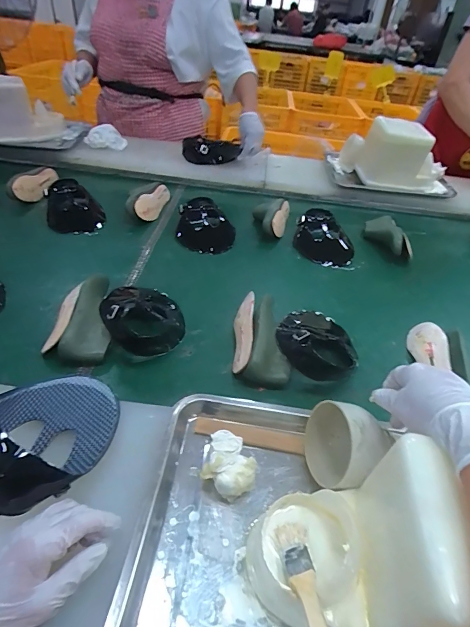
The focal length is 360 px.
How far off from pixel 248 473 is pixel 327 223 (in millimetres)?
701

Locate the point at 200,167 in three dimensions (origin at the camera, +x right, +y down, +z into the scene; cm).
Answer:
(-11.2, -47.6, 118.3)

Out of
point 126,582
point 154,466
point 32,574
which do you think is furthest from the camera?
point 154,466

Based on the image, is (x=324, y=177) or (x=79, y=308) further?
(x=324, y=177)

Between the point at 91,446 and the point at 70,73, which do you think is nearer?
the point at 91,446

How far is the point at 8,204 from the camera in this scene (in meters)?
1.008

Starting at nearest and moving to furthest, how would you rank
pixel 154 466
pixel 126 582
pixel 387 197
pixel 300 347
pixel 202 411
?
1. pixel 126 582
2. pixel 154 466
3. pixel 202 411
4. pixel 300 347
5. pixel 387 197

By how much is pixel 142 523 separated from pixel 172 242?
0.662 meters

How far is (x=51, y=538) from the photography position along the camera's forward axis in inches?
11.76

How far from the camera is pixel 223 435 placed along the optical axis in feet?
1.417

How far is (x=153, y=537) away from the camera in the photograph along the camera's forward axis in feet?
1.197

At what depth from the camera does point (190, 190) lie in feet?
3.791

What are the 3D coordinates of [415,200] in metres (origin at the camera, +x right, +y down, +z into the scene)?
(0.561, -0.350, 1.128)

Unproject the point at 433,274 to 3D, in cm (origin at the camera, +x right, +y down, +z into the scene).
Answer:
(48.4, -9.5, 88.7)

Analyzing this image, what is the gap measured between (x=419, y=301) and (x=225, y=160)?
2.442ft

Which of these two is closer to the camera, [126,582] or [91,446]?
[126,582]

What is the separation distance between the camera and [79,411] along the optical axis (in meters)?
0.461

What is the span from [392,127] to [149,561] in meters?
1.152

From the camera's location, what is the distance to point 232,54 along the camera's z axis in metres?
1.078

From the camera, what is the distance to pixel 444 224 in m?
1.123

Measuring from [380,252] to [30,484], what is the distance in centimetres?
90.4

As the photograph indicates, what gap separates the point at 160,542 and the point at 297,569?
0.464 feet

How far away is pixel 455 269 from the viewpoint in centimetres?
92.6
